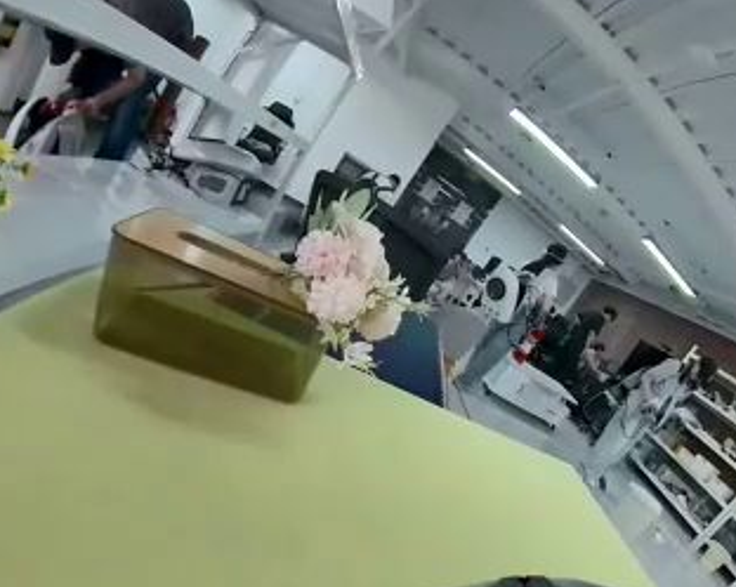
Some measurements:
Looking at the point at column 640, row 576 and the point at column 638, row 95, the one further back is the point at column 638, row 95.
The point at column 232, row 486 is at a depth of 24 centimeters.
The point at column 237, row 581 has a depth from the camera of 17 centimeters.
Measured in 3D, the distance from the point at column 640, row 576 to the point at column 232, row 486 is 53 centimeters.
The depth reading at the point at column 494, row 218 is 503 centimeters.
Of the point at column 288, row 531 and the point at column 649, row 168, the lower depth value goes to the point at column 288, row 531.
